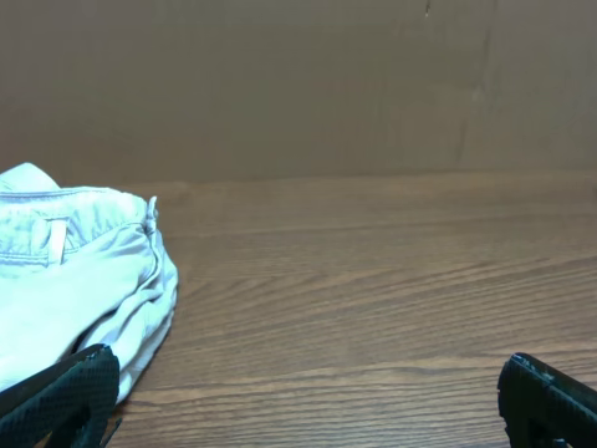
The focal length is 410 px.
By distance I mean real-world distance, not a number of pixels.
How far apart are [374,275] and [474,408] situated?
6.38 inches

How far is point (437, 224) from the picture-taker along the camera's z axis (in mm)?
508

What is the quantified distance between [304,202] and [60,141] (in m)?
0.336

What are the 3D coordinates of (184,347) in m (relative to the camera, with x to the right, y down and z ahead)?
(-0.090, 0.099, 0.324)

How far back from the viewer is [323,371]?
30.5 cm

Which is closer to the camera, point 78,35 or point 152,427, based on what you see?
point 152,427

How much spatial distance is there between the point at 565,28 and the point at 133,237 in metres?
0.640

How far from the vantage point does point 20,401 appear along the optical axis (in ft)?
0.218

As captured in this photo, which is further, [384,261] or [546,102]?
[546,102]

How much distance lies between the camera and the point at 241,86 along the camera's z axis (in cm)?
54.4

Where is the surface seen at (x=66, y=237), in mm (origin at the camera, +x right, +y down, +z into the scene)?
(-206, 12, 366)

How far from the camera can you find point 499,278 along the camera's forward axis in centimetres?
41.2

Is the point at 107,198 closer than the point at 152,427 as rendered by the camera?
No

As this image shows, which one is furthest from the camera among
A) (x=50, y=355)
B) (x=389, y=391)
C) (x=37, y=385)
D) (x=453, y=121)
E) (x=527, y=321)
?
(x=453, y=121)

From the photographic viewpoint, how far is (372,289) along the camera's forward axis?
39.2 centimetres

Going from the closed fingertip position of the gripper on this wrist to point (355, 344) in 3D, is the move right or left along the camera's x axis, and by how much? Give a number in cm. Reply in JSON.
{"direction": "right", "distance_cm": 4.4}

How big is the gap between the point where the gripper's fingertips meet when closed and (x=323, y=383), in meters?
0.217

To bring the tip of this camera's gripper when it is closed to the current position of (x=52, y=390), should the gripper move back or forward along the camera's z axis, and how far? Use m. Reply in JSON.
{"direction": "back", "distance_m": 0.022}

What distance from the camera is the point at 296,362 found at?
1.025 feet

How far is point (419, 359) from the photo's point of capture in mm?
317

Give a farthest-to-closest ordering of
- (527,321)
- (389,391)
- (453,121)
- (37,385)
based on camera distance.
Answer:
(453,121) → (527,321) → (389,391) → (37,385)

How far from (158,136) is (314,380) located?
410 millimetres

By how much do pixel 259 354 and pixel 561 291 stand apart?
12.02 inches

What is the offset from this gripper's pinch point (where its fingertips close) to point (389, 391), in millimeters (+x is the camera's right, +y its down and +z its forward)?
(64, 88, 195)

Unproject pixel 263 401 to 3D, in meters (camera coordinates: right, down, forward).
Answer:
(-0.025, 0.124, 0.282)

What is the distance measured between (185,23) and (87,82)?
0.478 ft

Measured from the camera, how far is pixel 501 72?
23.06 inches
